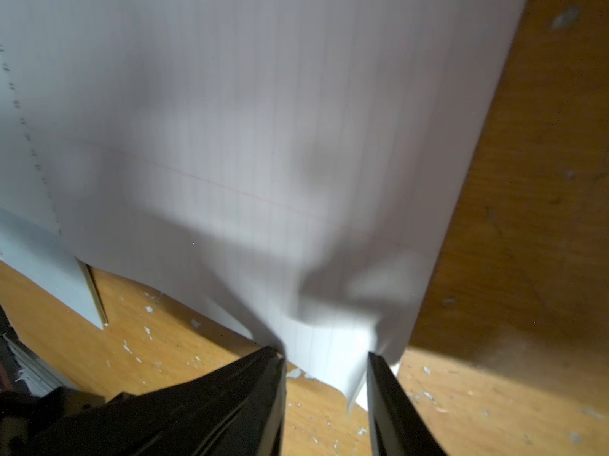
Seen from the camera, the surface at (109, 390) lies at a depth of 30.9 centimetres.
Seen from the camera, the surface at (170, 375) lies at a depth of 21.0 centimetres.
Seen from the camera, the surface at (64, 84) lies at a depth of 11.6 centimetres.
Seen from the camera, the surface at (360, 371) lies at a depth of 11.0 centimetres.
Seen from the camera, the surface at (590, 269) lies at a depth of 6.1 centimetres.
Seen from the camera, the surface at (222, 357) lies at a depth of 16.2 centimetres.
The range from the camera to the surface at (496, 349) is 8.0 centimetres.
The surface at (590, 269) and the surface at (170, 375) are 25.4 centimetres apart.
